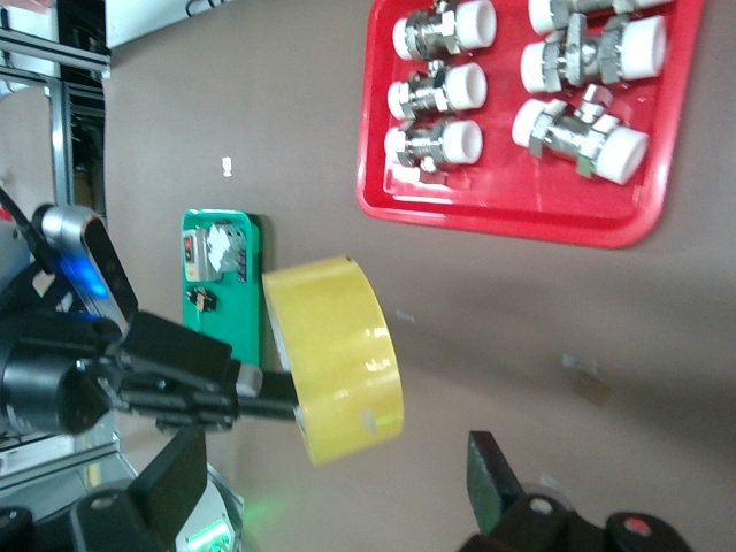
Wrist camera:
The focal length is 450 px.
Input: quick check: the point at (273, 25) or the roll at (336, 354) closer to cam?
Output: The roll at (336, 354).
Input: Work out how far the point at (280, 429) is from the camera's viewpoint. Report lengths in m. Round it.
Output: 0.77 meters.
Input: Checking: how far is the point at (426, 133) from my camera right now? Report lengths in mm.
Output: 454 millimeters.
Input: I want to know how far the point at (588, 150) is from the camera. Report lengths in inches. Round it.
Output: 14 inches.
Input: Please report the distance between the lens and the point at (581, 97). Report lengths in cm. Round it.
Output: 37 centimeters.
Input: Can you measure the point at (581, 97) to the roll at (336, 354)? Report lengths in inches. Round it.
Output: 12 inches.
